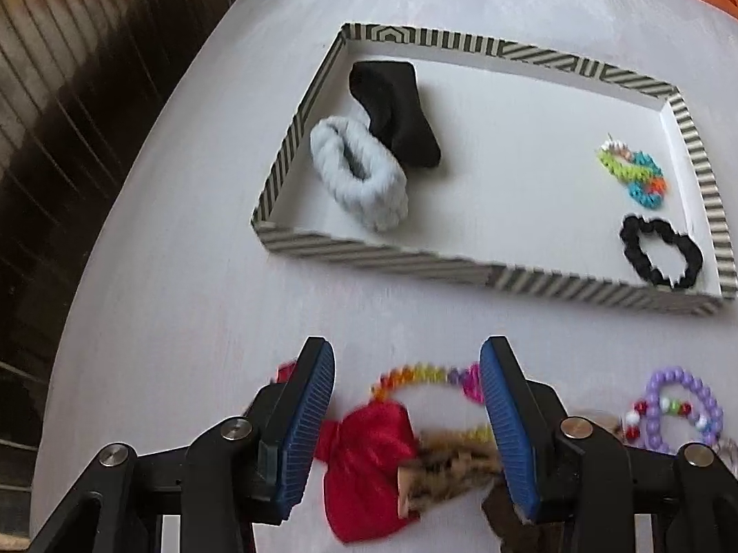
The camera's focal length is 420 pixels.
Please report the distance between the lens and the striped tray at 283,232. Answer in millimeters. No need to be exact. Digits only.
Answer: 246
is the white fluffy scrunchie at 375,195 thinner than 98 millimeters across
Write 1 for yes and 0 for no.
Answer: 1
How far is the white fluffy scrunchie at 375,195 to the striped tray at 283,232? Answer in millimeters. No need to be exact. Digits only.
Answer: 59
